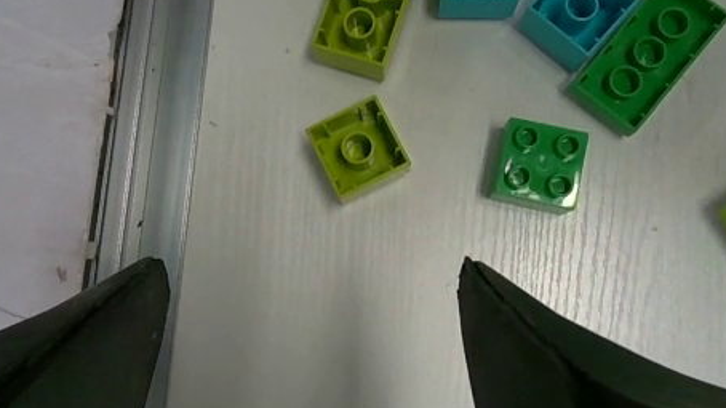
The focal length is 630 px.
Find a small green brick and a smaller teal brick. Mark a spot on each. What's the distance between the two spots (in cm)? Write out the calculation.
Small green brick: at (538, 172), depth ~ 24.5 cm
Smaller teal brick: at (581, 8), depth ~ 25.6 cm
Difference across the image ~ 7.1 cm
Depth difference = 25.6 - 24.5 = 1.1 cm
Distance = sqrt(difference across the image**2 + depth difference**2) = sqrt(7.1**2 + 1.1**2) = 7.2 cm
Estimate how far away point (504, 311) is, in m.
0.111
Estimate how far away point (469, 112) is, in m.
0.269
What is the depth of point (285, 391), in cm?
26.1
